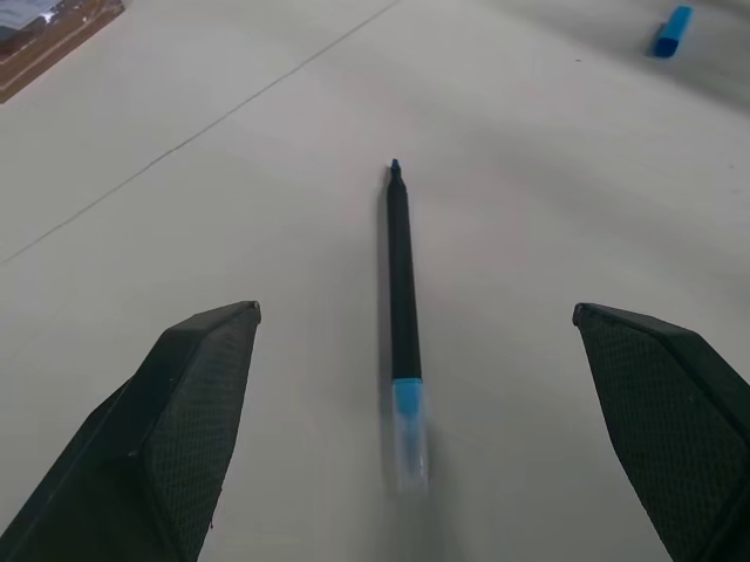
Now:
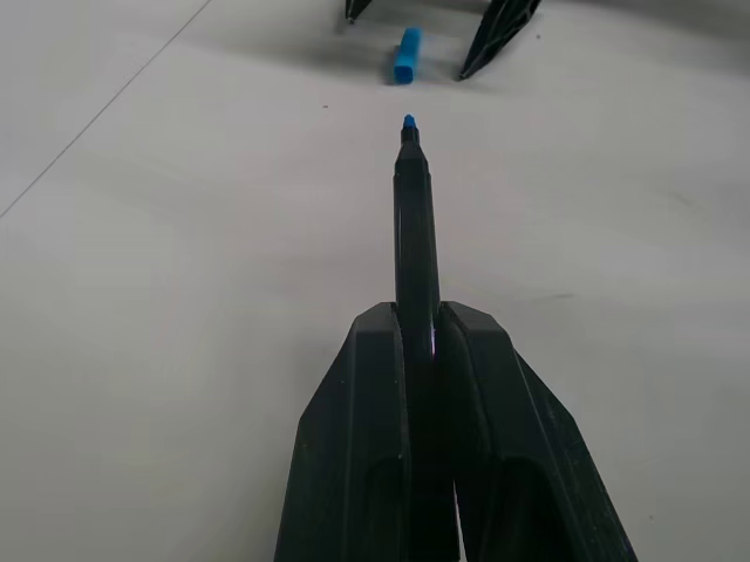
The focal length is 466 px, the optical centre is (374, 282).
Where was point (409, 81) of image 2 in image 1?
[671, 53]
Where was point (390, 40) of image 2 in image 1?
[653, 12]
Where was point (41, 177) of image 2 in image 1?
[302, 59]
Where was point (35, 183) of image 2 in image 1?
[296, 62]
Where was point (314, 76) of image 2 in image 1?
[568, 30]
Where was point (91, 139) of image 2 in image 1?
[349, 38]
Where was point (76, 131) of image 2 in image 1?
[337, 29]
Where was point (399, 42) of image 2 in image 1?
[661, 16]
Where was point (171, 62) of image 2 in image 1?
out of view
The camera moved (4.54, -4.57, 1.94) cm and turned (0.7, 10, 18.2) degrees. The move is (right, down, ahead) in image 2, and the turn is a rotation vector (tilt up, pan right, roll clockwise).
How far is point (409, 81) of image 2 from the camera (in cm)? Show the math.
Same point in image 1: (671, 53)
Lens distortion: small
Corrected for the turn = (671, 53) rotated by (-0.7, -10, -18.2) degrees = (491, 14)
Parallax in x = 491 - 409 = 82 px
Pixels from centre = 491 - 374 = 117 px
Depth = (focal length · move right - pixels from centre · move ahead) / parallax = (466 · 4.54 - 117 · 1.94) / 82 = (2115.64 - 226.98) / 82 = 1888.66 / 82 = 23.0 cm
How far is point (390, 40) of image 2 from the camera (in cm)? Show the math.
Same point in image 1: (653, 12)
Lens distortion: small
Corrected for the turn = (653, 12) rotated by (-0.7, -10, -18.2) degrees = (465, -19)
Parallax in x = 465 - 390 = 75 px
Pixels from centre = 465 - 374 = 91 px
Depth = (focal length · move right - pixels from centre · move ahead) / parallax = (466 · 4.54 - 91 · 1.94) / 75 = (2115.64 - 176.54) / 75 = 1939.1 / 75 = 25.9 cm
